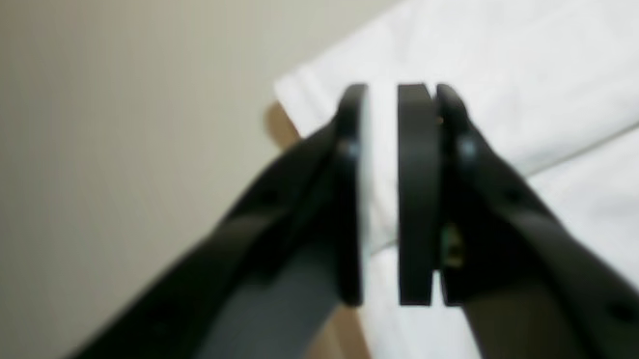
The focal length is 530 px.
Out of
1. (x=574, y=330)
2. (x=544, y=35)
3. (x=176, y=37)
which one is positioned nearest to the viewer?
(x=574, y=330)

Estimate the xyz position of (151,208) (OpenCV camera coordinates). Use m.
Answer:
(-0.076, 0.013, 0.259)

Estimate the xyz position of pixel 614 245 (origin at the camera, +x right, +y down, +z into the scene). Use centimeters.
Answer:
(10.3, 2.4, 17.3)

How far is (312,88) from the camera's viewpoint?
0.226 m

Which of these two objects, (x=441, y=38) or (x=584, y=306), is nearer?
(x=584, y=306)

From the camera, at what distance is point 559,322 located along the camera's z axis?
0.062 metres

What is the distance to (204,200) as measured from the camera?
246 millimetres

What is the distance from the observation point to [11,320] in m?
0.289

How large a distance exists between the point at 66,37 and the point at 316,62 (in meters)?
0.158

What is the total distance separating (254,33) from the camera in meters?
0.246

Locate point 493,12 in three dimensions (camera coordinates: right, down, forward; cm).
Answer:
(7.1, -6.8, 20.2)

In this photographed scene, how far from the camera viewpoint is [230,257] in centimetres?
7.5

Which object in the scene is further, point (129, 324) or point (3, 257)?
point (3, 257)

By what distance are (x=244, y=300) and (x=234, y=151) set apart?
0.174m

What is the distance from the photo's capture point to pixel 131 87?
27.6 cm

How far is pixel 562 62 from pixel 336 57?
0.304 feet

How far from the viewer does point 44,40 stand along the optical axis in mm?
311

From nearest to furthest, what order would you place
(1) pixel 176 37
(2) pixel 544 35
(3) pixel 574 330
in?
(3) pixel 574 330
(2) pixel 544 35
(1) pixel 176 37

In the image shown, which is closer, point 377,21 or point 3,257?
point 377,21

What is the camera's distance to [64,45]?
30.3cm

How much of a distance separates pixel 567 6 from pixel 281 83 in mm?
124

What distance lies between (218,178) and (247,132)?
2.4 centimetres

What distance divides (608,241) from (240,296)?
151mm
